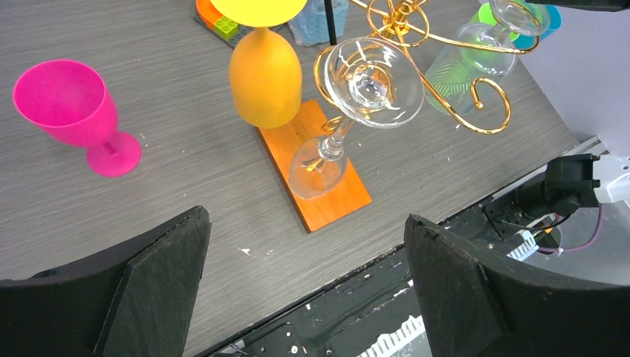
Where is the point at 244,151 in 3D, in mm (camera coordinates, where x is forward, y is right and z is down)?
(539, -118, -47)

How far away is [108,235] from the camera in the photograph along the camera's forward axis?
1.478ft

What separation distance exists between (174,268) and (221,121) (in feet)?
1.54

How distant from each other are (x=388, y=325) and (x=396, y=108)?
1.332 feet

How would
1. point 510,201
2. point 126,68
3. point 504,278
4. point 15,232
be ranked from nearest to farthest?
point 504,278
point 15,232
point 126,68
point 510,201

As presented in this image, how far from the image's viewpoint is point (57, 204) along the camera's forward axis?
44.8 cm

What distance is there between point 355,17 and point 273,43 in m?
0.49

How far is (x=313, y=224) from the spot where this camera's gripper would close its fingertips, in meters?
0.36

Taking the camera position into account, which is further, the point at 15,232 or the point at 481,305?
the point at 15,232

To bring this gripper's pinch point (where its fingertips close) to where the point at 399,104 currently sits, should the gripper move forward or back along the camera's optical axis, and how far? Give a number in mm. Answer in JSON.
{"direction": "forward", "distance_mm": 52}

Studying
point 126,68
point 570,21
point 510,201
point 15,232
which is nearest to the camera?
point 15,232

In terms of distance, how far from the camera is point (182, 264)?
0.384 feet

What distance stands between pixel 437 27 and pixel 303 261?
0.62 metres

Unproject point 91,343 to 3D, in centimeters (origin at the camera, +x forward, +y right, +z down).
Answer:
(7.1, -5.0, 3.6)

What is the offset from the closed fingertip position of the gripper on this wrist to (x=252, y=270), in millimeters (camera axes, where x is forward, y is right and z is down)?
(331, -90, 118)

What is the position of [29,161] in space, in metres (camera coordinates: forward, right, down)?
(0.458, -0.412, -0.026)

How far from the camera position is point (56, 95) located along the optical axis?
0.37 m

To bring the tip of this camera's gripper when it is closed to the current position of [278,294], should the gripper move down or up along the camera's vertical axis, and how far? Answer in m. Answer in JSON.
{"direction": "down", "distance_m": 0.154}

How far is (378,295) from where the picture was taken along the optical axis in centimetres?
51.1

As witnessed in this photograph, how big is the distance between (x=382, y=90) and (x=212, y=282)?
1.254 ft

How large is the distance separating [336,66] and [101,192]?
43.2 cm

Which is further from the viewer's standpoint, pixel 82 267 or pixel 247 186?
pixel 247 186

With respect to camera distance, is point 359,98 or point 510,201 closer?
point 359,98

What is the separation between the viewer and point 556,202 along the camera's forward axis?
527 millimetres

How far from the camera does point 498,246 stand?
591 millimetres

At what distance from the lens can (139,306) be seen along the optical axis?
0.292ft

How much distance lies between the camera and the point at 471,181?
0.63 metres
